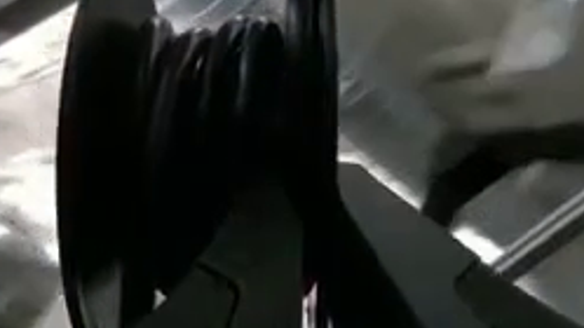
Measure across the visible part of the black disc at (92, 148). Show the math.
Actual size ≈ 1.2 cm
Edge pixels: (58, 145), (142, 153)
Apparent size = sqrt((142 - 58)^2 + (153 - 145)^2) = 84 px
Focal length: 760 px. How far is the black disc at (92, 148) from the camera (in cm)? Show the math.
Depth = focal length * actual size / apparent size = 760 * 1.2 / 84 = 10.9 cm
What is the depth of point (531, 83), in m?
2.230
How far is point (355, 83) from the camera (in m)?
3.124
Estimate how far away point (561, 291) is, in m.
3.479
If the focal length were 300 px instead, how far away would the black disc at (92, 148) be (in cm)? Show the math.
Depth = focal length * actual size / apparent size = 300 * 1.2 / 84 = 4.3 cm
